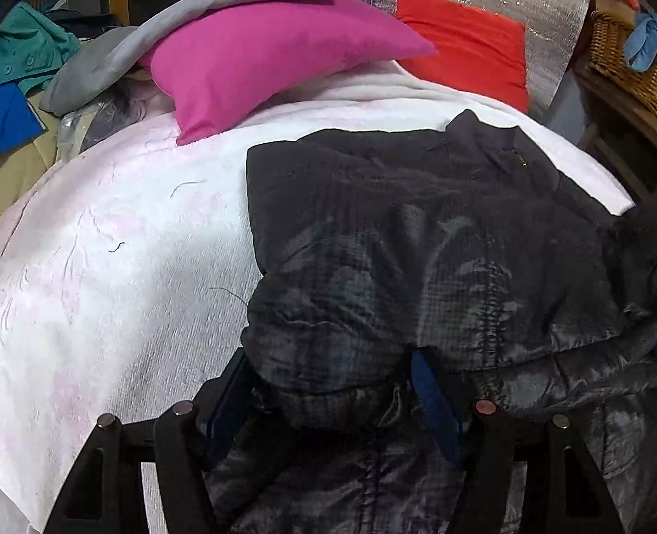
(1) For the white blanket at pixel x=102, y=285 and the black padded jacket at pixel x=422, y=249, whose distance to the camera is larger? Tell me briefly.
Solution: The white blanket lies farther out.
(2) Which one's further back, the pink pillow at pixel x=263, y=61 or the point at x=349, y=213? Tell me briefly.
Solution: The pink pillow at pixel x=263, y=61 is further away.
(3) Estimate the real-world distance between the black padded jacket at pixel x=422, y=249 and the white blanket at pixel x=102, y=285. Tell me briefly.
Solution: 225 mm or so.
